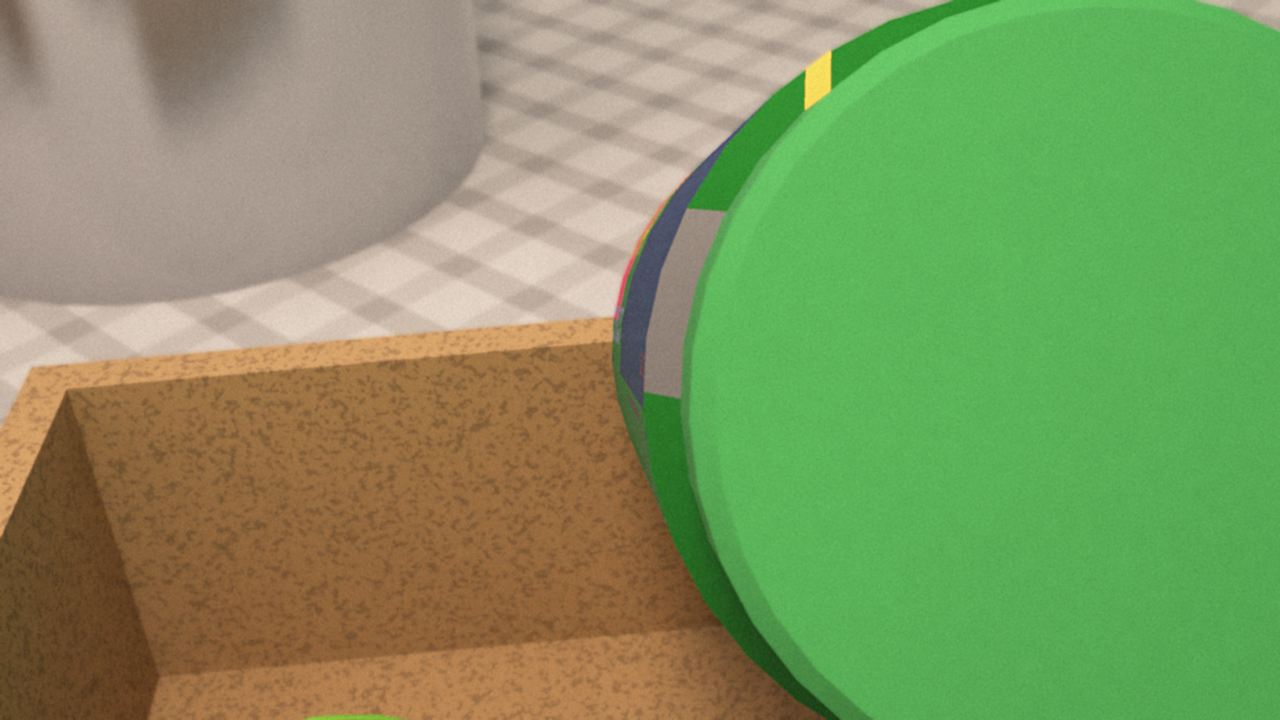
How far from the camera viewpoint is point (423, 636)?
316 mm

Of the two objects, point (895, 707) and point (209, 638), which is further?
point (209, 638)

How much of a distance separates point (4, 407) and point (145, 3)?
4.49 inches

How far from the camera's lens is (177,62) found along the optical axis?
0.415 metres

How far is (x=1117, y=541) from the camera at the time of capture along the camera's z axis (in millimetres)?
136

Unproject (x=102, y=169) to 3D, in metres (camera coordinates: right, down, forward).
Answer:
(-0.150, -0.053, 0.428)

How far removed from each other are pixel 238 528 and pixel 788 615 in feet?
0.614

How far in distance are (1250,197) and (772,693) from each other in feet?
0.617

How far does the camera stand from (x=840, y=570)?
0.135m

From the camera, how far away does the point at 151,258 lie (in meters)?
0.445

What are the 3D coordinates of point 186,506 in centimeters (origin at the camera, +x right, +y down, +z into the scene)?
(-8.7, 2.8, 29.4)

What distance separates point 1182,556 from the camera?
13.6 cm

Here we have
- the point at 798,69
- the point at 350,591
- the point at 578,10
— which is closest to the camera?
the point at 350,591

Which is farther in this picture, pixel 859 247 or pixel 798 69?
pixel 798 69

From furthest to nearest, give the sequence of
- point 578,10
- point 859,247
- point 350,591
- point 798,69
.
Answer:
1. point 578,10
2. point 798,69
3. point 350,591
4. point 859,247

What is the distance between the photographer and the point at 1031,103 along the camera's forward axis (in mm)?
133

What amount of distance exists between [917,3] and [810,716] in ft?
1.289

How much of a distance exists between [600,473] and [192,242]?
200mm

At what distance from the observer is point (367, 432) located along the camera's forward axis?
0.288m

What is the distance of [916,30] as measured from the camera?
0.151 meters

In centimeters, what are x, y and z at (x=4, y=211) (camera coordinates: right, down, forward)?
(-18.2, -4.3, 44.1)

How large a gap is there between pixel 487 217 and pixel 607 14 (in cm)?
17.6

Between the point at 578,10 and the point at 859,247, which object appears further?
the point at 578,10
